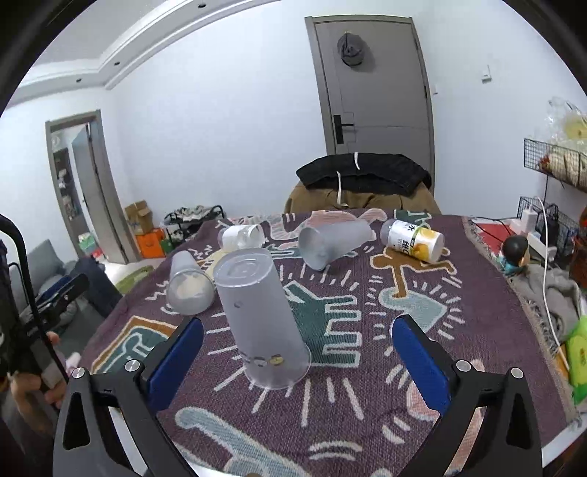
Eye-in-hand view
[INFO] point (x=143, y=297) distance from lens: 40.5 centimetres
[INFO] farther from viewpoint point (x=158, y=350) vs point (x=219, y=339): point (x=219, y=339)
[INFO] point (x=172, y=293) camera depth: 33.0 centimetres
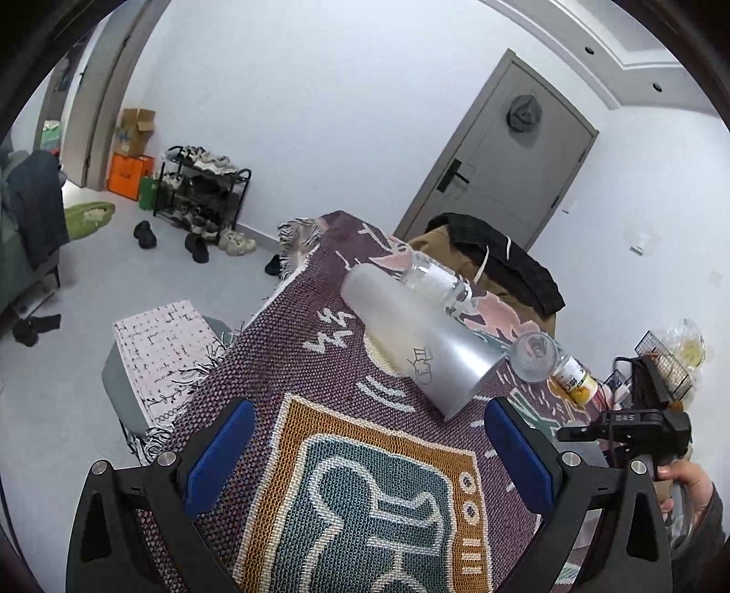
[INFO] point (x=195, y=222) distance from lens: 146.8 centimetres
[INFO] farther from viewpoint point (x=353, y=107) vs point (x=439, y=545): point (x=353, y=107)
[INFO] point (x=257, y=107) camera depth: 129.9 centimetres
